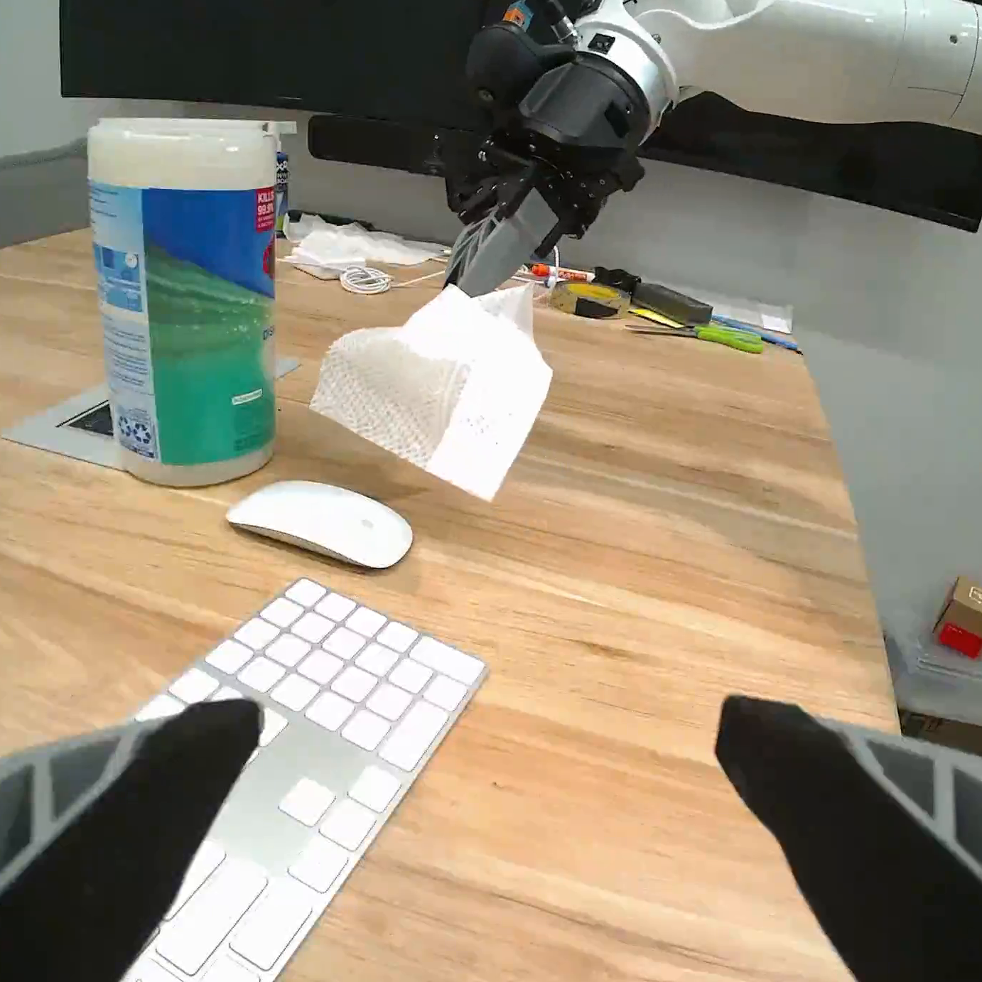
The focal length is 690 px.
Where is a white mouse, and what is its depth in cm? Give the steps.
Position in the image: (319, 524)
Endpoints: (248, 495), (410, 548)
Span in the image = sqrt((410 - 248)**2 + (548 - 495)**2) = 170 px
Actual span ~ 10.7 cm
Distance = focal length * actual span / span in the image = 690 * 10.7 / 170 = 43.4 cm
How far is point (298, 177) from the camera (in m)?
1.314
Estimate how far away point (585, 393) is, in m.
0.686
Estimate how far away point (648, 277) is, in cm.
124.1
